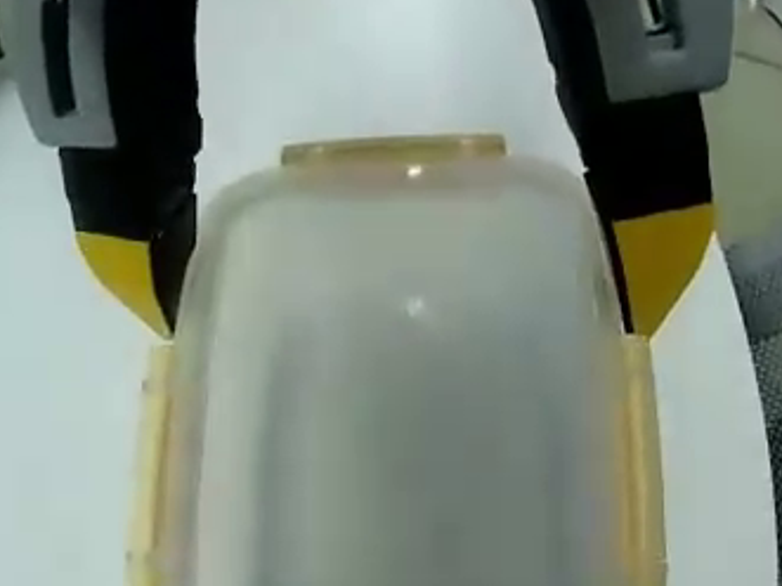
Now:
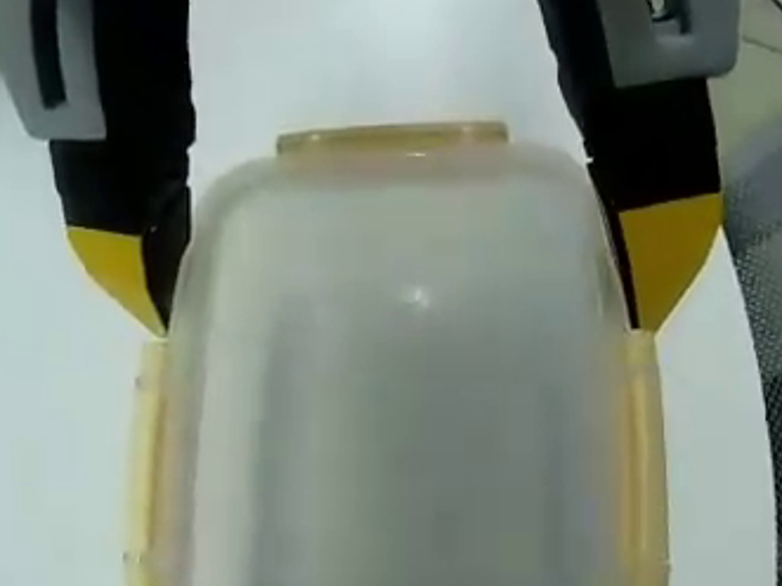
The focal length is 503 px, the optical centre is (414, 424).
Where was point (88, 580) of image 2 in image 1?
out of view
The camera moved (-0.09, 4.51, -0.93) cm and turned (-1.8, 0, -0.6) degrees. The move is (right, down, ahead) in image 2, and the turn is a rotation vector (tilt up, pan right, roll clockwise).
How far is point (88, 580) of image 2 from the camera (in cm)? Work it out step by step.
In image 1: out of view, so can't triangulate
Depth ~ 17.1 cm
